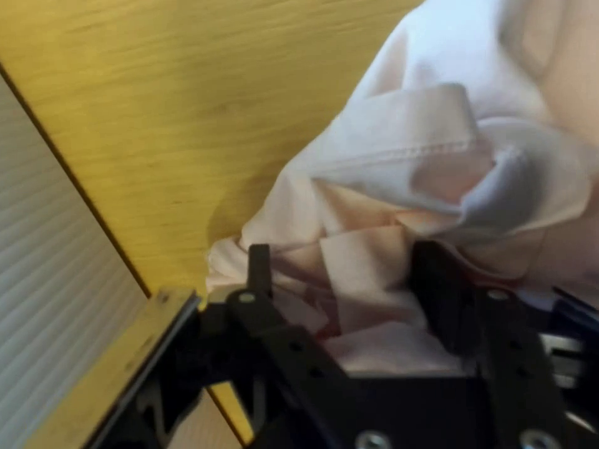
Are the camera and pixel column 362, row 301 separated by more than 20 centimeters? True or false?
false

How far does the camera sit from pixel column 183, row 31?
18.4 centimeters, roughly.

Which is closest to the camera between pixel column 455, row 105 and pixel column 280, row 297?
That would be pixel column 455, row 105.

